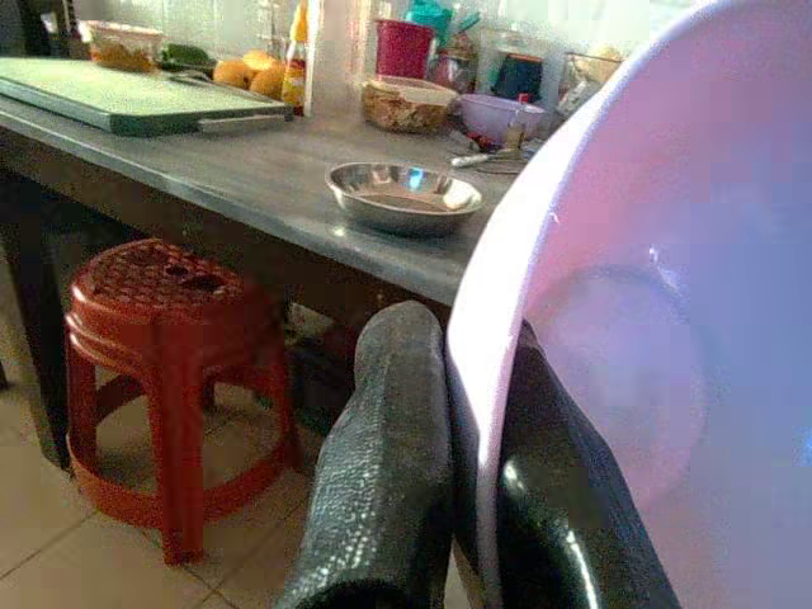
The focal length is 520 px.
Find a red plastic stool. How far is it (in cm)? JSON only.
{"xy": [170, 330], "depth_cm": 66.9}
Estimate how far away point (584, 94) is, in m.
0.82
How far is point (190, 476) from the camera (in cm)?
74.8
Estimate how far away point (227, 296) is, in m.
0.73
